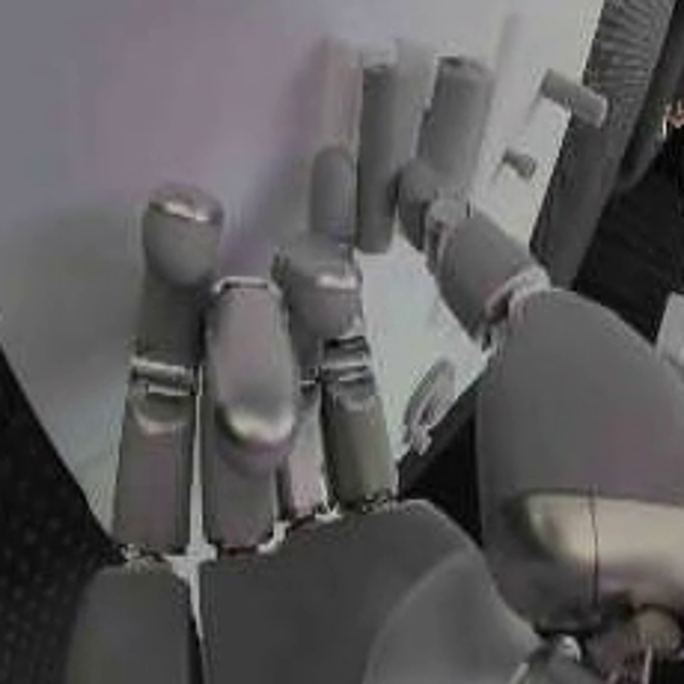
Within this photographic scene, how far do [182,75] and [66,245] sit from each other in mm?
48

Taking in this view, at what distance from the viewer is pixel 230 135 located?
111mm

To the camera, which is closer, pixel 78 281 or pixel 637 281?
pixel 78 281

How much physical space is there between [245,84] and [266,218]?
0.040 metres

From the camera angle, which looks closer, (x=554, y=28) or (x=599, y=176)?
(x=554, y=28)

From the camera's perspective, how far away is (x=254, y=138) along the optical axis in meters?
0.117

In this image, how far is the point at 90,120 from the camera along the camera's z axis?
0.082 meters

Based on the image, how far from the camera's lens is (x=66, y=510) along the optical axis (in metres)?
0.140

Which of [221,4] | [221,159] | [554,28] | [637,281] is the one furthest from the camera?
[637,281]

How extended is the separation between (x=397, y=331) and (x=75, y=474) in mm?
185

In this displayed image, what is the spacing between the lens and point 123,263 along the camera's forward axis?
108 mm

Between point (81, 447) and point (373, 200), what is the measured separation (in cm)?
12.7

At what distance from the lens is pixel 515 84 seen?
195 millimetres

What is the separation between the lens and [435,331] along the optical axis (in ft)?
0.973

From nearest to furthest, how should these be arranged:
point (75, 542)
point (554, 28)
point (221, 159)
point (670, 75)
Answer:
point (221, 159)
point (75, 542)
point (554, 28)
point (670, 75)

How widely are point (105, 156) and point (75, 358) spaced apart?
0.052 metres

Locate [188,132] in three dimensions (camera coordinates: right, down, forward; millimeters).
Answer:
(-44, -46, 102)

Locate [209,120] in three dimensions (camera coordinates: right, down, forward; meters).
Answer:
(-0.039, -0.049, 0.104)

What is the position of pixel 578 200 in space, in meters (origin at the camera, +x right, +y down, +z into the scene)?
(0.318, -0.148, 0.459)

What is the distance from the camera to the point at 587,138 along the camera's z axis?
14.20 inches

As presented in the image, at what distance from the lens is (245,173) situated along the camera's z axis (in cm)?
12.1

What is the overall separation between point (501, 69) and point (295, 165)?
0.128m

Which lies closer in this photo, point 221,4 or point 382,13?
point 221,4
